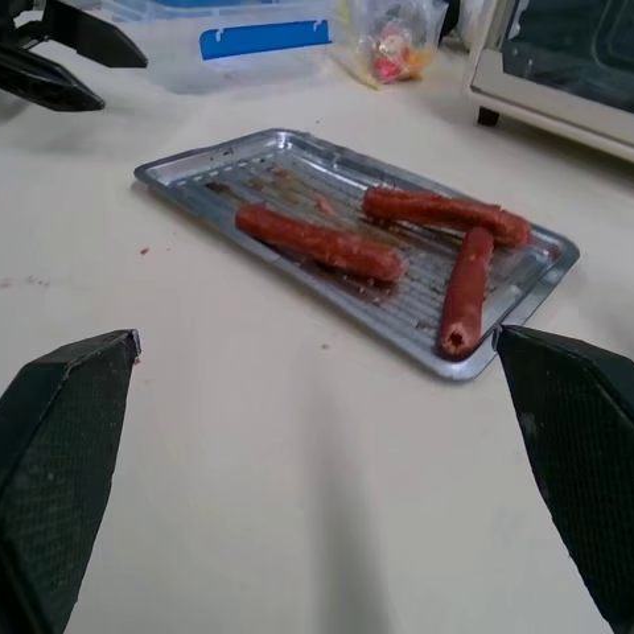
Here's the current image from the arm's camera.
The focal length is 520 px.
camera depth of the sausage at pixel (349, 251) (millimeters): 258
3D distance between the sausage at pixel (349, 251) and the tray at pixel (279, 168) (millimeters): 140
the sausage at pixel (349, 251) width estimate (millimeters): 17
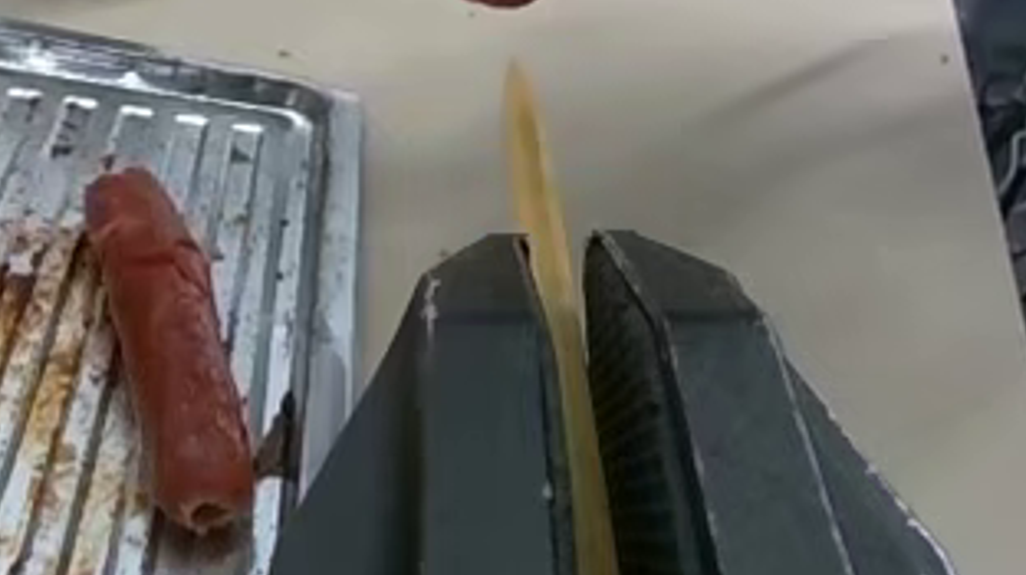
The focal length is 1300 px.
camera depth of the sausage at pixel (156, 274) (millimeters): 235
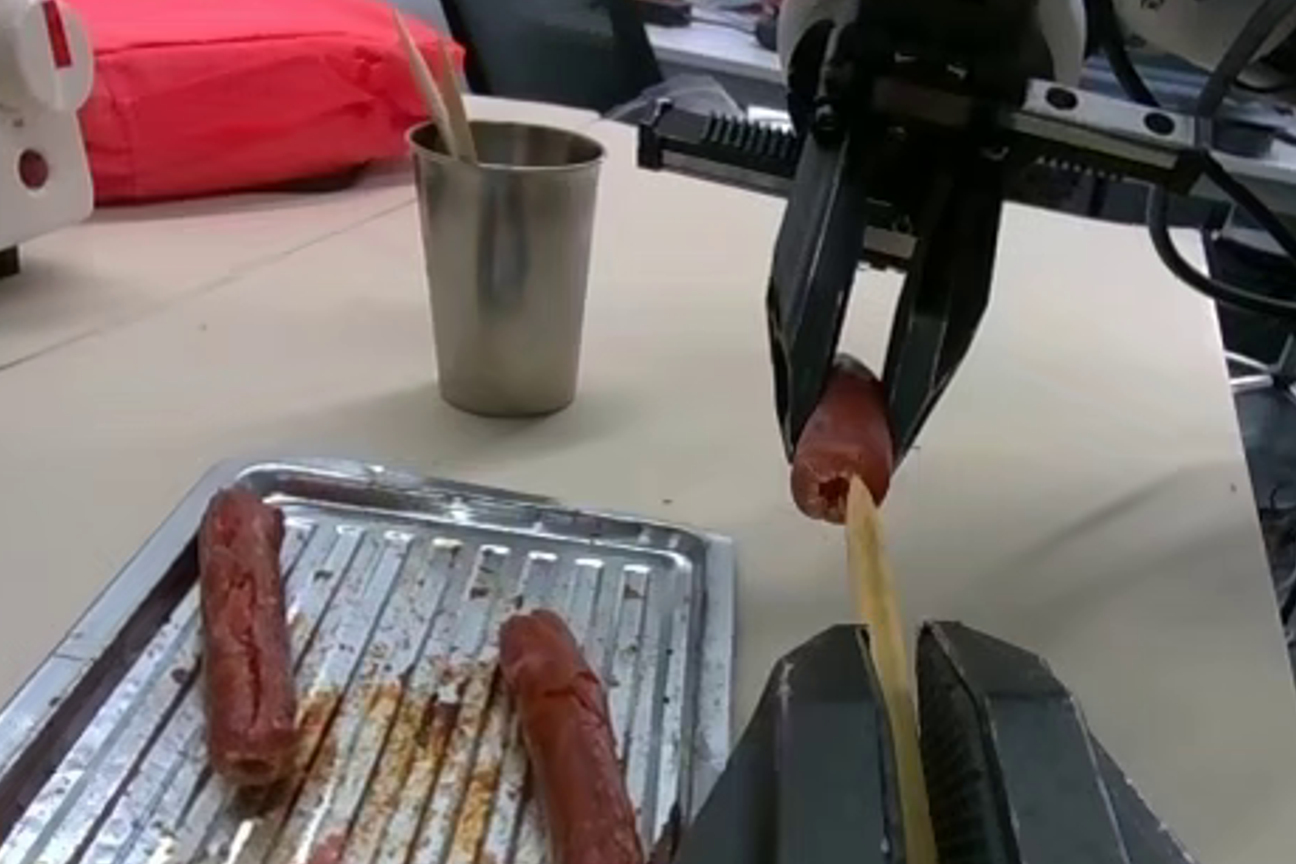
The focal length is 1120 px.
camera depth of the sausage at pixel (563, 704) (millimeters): 238
